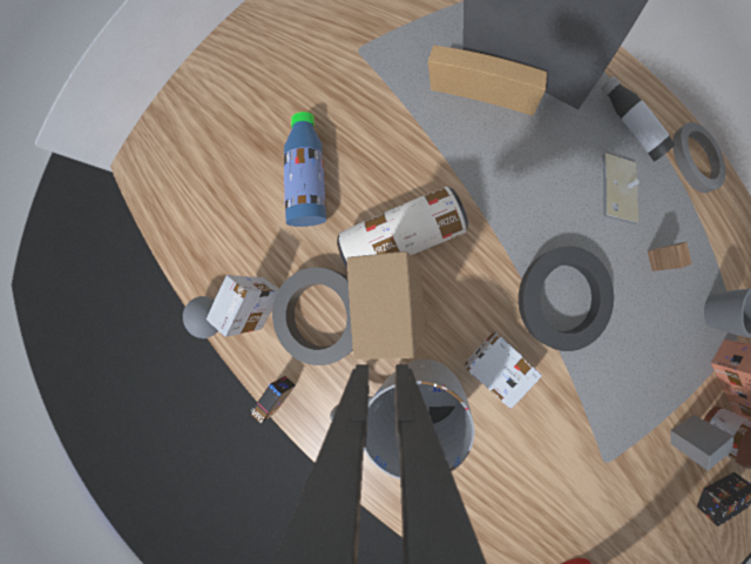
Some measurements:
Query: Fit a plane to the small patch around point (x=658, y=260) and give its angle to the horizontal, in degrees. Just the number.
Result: 90
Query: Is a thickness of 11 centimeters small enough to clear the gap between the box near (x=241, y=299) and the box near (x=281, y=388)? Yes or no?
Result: no
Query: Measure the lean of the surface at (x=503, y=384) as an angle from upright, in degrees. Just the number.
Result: 90
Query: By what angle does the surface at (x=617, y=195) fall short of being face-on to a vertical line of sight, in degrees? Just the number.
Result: 0
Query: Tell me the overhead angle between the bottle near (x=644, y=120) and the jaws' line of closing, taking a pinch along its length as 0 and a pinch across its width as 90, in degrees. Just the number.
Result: 55
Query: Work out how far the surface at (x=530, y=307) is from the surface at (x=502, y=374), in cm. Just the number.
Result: 8
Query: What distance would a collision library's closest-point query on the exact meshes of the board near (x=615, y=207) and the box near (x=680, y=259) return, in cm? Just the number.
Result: 4
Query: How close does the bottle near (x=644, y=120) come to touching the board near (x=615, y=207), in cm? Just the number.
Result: 3
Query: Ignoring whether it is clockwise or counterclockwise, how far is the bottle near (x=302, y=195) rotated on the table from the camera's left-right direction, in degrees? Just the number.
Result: 84
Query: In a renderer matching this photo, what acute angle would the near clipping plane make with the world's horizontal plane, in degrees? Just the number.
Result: 12
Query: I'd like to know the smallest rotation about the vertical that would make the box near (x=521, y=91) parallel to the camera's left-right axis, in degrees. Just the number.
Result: 17
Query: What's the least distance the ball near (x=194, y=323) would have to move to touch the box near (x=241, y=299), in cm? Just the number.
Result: 2
